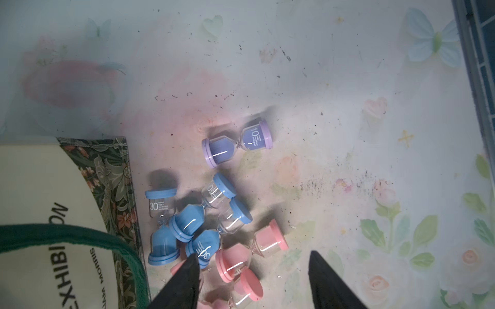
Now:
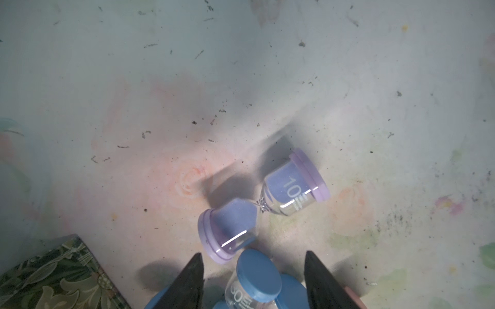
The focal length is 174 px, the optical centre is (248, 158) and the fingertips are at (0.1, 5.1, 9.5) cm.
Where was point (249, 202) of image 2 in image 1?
[232, 140]
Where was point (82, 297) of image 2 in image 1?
[110, 175]
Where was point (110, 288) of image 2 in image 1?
[129, 177]
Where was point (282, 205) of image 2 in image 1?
[248, 143]
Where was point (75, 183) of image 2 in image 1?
[139, 107]
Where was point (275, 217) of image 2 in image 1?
[244, 161]
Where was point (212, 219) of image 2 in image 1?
[210, 141]
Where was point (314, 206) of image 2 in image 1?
[267, 161]
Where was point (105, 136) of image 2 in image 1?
[167, 88]
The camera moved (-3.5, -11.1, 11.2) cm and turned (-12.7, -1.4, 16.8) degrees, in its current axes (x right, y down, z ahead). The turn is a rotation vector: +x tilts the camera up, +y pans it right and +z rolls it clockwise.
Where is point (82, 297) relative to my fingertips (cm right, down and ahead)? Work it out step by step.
Same point in image 1: (110, 175)
Lens distortion: small
Without the rotation = (110, 175) rotated by (12.7, 1.4, -16.8) degrees = (124, 174)
Parallax in y = 174 - 297 = -123 px
Pixels from centre = 174 - 158 = 16 px
Depth = (focal length * move down - pixels from centre * move ahead) / parallax = (174 * (-11.1) - 16 * 11.2) / (-123) = (-1931.4 - 179.2) / (-123) = -2110.6 / (-123) = 17.2 cm
Right of the camera: about -16.5 cm
Down from the camera: about 12.9 cm
From the fingertips = (right, down, depth) - fingertips = (-16.5, 12.9, 17.2) - (0.1, 5.1, 9.5) = (-16.6, 7.8, 7.7) cm
Is that point where the fingertips would close? no
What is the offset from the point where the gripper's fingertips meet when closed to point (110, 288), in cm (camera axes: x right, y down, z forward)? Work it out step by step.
Same point in image 1: (129, 177)
Lens distortion: small
Without the rotation = (129, 177) rotated by (12.7, 1.4, -16.8) degrees = (142, 171)
Parallax in y = 171 - 288 = -117 px
Pixels from centre = 171 - 158 = 13 px
Depth = (focal length * move down - pixels from centre * move ahead) / parallax = (174 * (-11.1) - 13 * 11.2) / (-117) = (-1931.4 - 145.6) / (-117) = -2077 / (-117) = 17.8 cm
Right of the camera: about -14.2 cm
Down from the camera: about 12.5 cm
From the fingertips = (right, down, depth) - fingertips = (-14.2, 12.5, 17.8) - (0.1, 5.1, 9.5) = (-14.3, 7.4, 8.3) cm
Is that point where the fingertips would close? no
